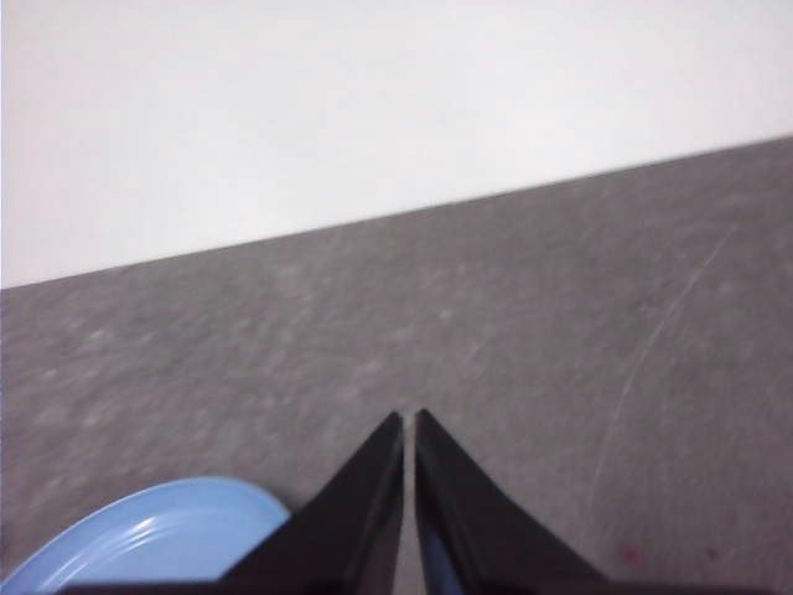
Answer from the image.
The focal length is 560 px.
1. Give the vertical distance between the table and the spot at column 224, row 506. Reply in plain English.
It's 16 millimeters up.
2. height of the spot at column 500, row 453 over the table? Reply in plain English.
Its height is 0 millimeters.
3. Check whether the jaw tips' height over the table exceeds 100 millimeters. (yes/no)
Yes
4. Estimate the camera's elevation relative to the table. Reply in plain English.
It's 270 millimeters up.
